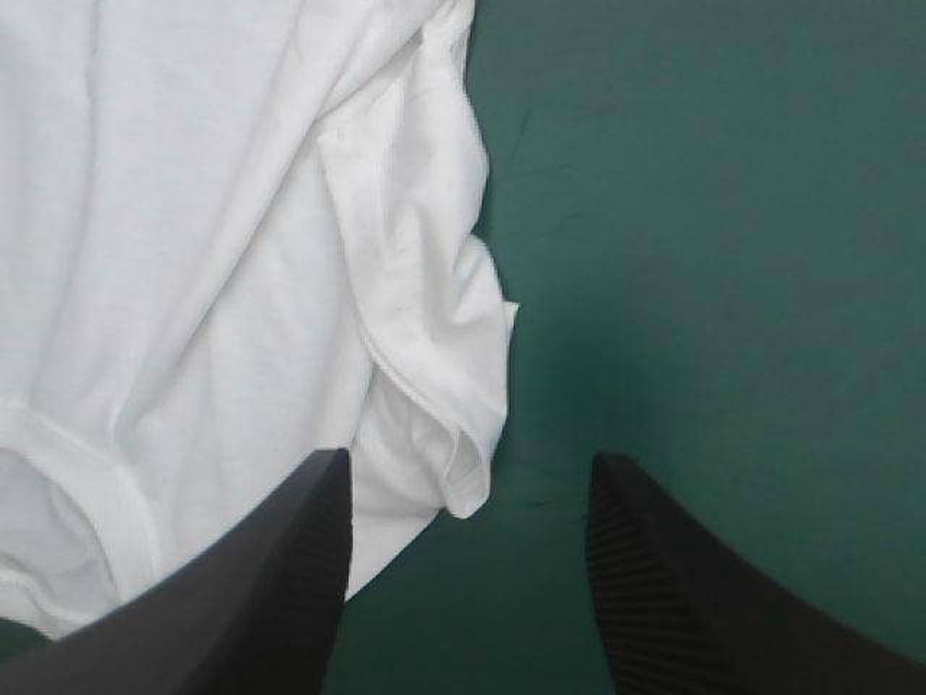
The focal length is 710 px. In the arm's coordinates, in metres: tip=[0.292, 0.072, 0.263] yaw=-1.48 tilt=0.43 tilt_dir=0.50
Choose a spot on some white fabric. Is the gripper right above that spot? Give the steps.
White fabric: at (249, 281)
Going straight down, the gripper lands at: (541, 405)
Offset right in the picture ≈ -0.126 m
Offset up in the picture ≈ 0.051 m
Picture right, in the arm's axes = (cos(yaw), sin(yaw)) = (cos(-1.48), sin(-1.48)) = (0.091, -0.996)
Picture up, in the arm's axes = (-sin(yaw), cos(yaw)) = (0.996, 0.091)
Move = offset right * picture right + offset up * picture up = -0.126 * (0.091, -0.996) + 0.051 * (0.996, 0.091) = (0.039, 0.130) m
New position = tip + move = (0.292, 0.072) + (0.039, 0.130) = (0.331, 0.202) m
Length of the move = sqrt(0.039^2 + 0.130^2) = 0.136 m
Lined up (within 0.02 m)? 0.136 >= 0.02, so no
